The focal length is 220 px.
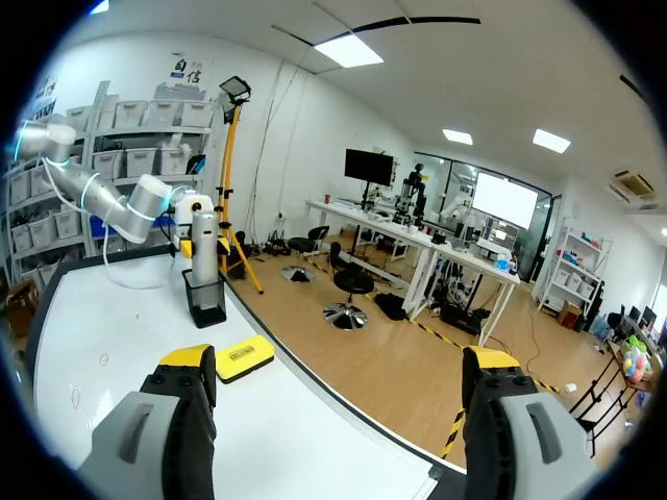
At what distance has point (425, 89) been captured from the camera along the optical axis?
2.25 metres

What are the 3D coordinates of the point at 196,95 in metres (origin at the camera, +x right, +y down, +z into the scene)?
(-1.276, -1.429, 1.258)

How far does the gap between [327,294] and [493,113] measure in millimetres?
3384

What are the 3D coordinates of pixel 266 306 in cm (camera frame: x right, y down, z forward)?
(-60.5, 43.2, 173.0)

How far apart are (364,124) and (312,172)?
1558 millimetres

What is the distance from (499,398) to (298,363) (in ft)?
1.18

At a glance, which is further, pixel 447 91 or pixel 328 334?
pixel 447 91

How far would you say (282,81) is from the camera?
2.14 meters

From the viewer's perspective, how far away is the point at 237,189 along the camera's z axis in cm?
234.6

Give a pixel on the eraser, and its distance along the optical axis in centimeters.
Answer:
[242, 356], 30.2 centimeters

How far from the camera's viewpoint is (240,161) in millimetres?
2244

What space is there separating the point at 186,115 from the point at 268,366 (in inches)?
74.41

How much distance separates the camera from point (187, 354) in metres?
0.08

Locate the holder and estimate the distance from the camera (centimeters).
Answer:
[206,297], 35.3 centimeters

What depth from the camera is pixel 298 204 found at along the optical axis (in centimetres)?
316.0

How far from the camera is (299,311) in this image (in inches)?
69.22

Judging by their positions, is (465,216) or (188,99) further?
(465,216)

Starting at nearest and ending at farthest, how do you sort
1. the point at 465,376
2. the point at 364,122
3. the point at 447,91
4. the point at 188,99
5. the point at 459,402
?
the point at 465,376
the point at 459,402
the point at 188,99
the point at 447,91
the point at 364,122

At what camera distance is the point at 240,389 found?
26.7cm
